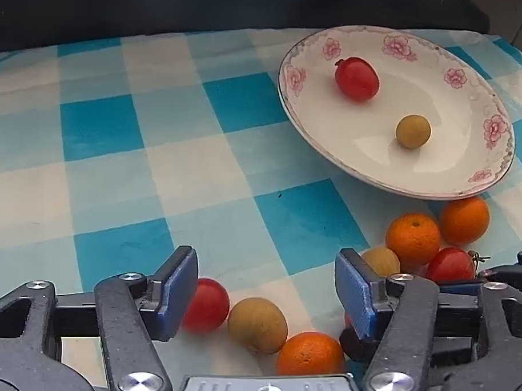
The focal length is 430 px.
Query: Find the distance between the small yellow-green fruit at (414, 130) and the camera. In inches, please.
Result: I'd estimate 11.2 in.
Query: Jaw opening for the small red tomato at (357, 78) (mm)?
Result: I'd say 29 mm.
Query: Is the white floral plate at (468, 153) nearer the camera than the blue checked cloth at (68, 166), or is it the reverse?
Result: That would be the blue checked cloth.
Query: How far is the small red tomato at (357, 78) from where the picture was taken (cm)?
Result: Looks like 30.8 cm.
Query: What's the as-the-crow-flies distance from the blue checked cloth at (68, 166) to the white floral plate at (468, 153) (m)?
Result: Approximately 0.280 m.
